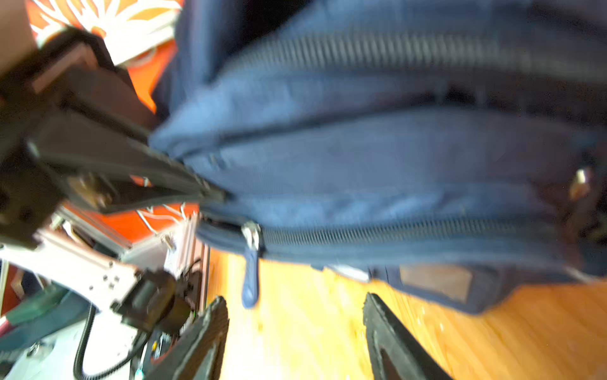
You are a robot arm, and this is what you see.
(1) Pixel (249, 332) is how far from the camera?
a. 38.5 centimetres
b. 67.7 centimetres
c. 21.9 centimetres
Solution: a
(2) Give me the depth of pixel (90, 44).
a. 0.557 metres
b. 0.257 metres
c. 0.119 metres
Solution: c
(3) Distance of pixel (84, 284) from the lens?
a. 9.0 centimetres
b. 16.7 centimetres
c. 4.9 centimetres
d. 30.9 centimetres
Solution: d
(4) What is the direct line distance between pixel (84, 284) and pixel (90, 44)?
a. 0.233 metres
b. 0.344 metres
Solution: b
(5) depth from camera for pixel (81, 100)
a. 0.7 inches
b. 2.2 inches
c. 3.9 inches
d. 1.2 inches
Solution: c
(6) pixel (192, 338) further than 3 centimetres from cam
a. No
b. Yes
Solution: b
